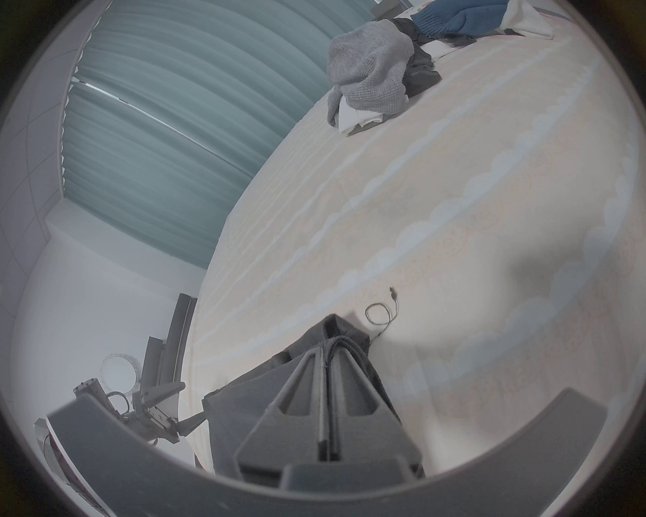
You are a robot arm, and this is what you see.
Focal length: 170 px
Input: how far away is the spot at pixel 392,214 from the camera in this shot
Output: 0.129 m
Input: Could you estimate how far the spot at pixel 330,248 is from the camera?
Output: 0.168 m
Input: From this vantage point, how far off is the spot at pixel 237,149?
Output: 1.190 m
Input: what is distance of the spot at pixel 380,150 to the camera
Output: 0.173 m
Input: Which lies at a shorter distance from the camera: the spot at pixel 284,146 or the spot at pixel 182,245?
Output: the spot at pixel 284,146
